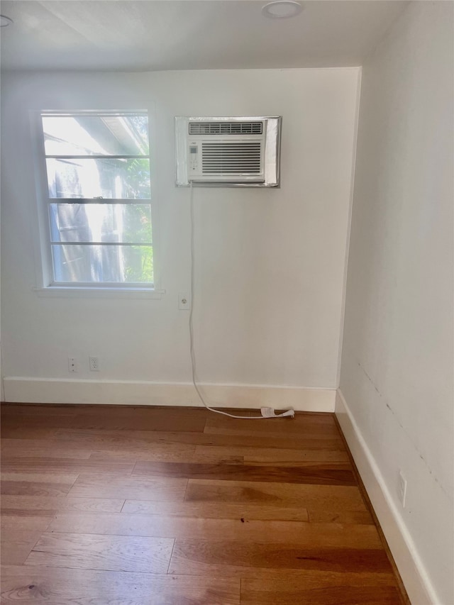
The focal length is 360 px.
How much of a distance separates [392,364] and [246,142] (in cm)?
161

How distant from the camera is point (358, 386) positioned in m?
2.20

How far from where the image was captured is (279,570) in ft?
4.95

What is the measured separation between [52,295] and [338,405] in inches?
88.3

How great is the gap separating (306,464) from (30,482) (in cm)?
157

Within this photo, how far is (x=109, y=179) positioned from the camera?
2.61m

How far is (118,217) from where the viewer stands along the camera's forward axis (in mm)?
2650

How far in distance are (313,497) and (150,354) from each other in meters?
1.48

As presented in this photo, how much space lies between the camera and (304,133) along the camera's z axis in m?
2.36

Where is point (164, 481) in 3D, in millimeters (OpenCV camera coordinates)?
(-348, 995, 2018)

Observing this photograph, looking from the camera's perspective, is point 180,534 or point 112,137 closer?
point 180,534

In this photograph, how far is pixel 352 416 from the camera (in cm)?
229

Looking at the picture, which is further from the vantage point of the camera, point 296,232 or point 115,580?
point 296,232

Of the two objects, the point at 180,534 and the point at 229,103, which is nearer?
the point at 180,534

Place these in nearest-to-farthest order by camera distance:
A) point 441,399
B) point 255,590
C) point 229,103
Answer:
point 441,399, point 255,590, point 229,103

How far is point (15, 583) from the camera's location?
146cm

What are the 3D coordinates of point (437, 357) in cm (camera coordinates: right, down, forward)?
(72, 19, 125)

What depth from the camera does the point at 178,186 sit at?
97.2 inches

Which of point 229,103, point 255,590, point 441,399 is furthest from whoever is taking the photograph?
point 229,103

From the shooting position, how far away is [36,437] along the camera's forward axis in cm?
243

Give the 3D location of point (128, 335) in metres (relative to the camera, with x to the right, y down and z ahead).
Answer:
(-0.75, 0.25, 2.74)

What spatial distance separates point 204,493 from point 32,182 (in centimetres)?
232

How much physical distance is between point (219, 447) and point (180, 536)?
2.22 ft
